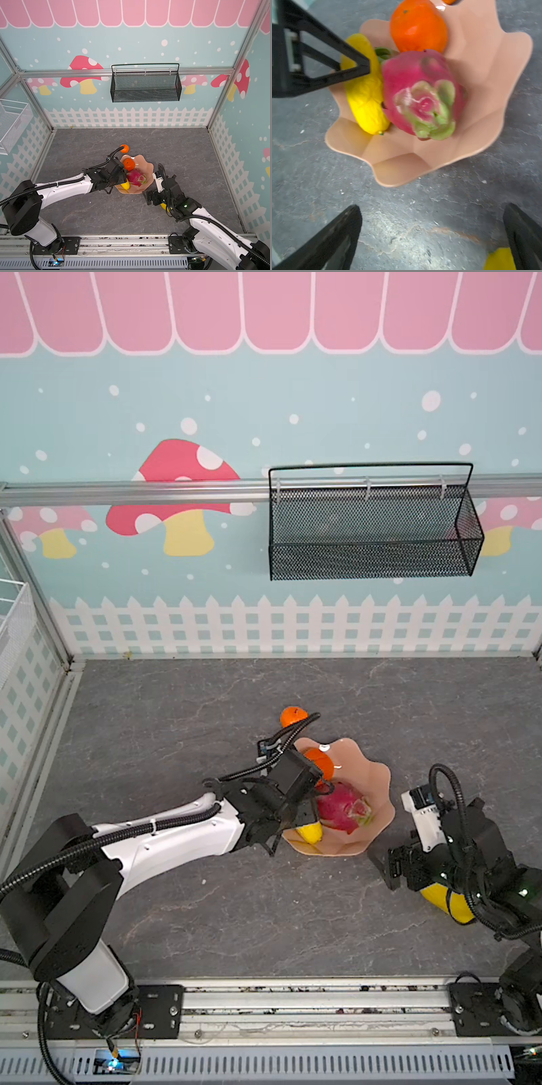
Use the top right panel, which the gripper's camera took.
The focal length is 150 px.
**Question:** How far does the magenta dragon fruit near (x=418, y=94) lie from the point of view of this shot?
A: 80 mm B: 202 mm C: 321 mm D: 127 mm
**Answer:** D

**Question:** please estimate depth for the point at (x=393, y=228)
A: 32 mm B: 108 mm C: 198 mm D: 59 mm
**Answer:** C

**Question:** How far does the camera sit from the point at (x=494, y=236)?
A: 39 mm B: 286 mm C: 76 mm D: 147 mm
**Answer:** D

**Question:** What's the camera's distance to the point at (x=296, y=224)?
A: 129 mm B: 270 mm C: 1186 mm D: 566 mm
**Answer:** B

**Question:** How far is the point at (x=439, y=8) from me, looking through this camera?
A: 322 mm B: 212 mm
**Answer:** B

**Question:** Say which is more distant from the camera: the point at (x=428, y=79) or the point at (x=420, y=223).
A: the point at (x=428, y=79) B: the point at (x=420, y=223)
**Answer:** B

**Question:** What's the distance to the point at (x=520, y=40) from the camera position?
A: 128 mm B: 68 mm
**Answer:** A

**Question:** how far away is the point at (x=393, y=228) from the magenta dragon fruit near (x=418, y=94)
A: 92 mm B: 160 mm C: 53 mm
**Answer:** B

